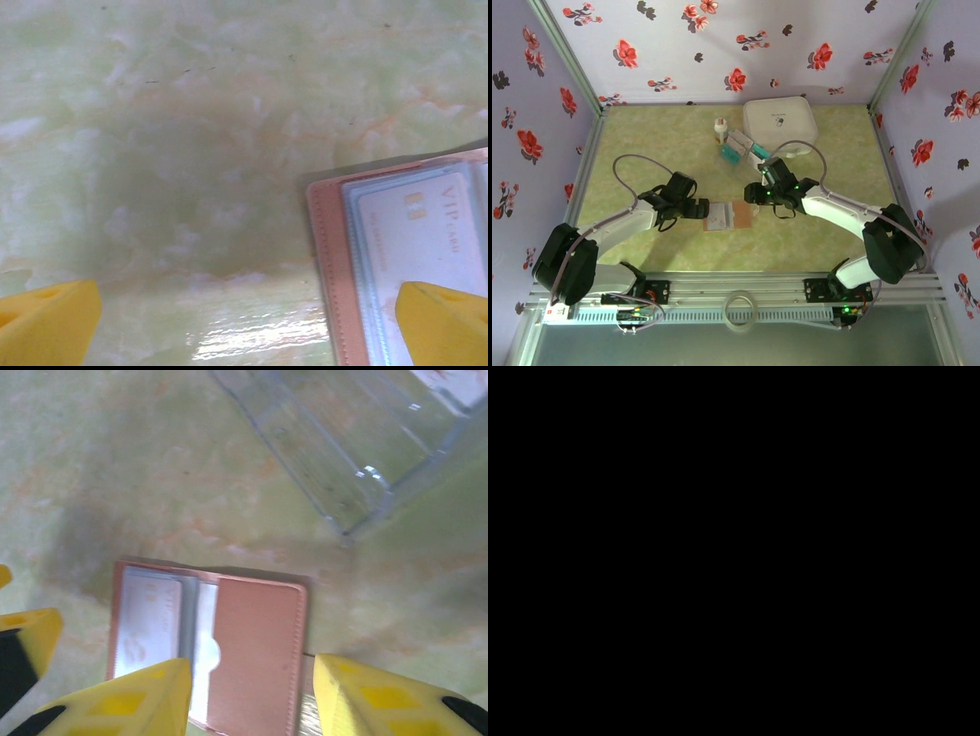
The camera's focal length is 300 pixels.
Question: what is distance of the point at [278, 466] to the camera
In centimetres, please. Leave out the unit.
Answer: 18.7

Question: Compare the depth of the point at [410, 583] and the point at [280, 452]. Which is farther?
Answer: point at [280, 452]

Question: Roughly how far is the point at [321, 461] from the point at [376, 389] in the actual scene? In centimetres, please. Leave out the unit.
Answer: 4.8

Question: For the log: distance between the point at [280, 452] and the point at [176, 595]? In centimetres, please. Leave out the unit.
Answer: 12.0

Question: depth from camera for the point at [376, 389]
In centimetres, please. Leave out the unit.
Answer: 16.2

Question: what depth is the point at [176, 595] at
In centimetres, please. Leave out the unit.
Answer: 21.1

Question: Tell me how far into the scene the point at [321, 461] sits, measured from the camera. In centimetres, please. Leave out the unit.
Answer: 17.5

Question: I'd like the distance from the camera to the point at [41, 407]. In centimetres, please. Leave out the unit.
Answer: 31.4

